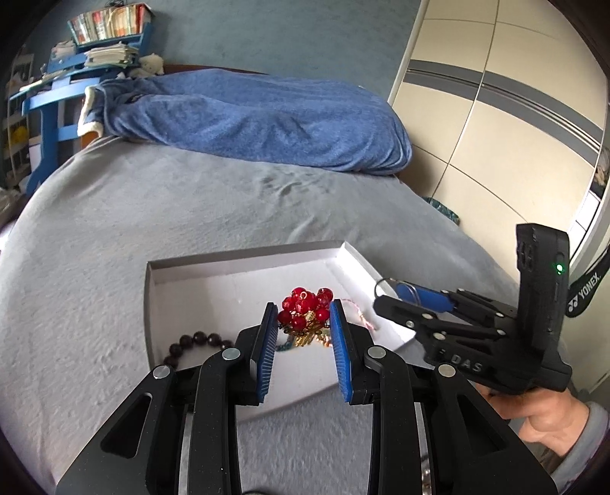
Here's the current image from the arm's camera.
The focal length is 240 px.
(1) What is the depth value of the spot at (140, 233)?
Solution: 12.0 in
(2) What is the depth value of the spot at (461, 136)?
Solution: 44.3 in
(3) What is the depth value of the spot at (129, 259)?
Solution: 10.2 in
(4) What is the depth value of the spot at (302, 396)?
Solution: 7.7 in
